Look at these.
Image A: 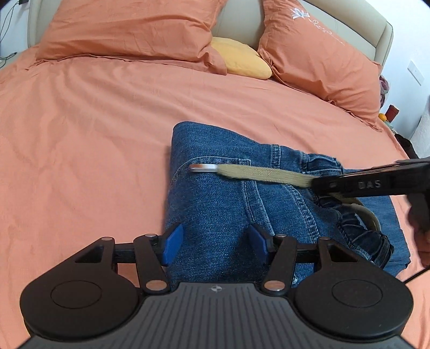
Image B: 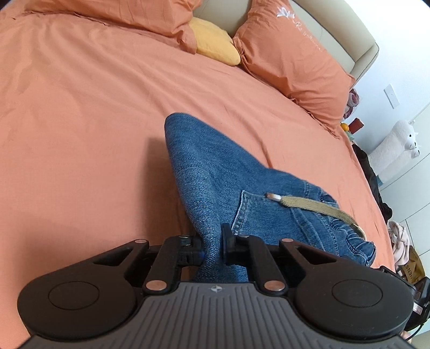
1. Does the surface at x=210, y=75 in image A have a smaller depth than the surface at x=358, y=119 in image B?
Yes.
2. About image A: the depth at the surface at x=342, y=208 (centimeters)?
16.8 centimetres.
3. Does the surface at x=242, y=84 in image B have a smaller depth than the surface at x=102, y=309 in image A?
No.
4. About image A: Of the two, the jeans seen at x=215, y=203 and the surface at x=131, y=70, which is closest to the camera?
The jeans seen at x=215, y=203.
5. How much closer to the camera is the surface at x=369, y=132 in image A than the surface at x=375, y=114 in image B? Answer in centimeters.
58.1 centimetres.
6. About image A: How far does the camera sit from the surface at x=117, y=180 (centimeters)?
20.6 centimetres.
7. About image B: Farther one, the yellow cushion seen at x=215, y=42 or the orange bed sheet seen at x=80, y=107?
The yellow cushion.
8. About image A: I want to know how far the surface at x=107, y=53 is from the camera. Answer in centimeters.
49.0 centimetres.
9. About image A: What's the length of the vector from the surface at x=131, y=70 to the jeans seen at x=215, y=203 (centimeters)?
46.4 centimetres.
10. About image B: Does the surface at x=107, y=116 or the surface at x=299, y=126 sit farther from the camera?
The surface at x=299, y=126.
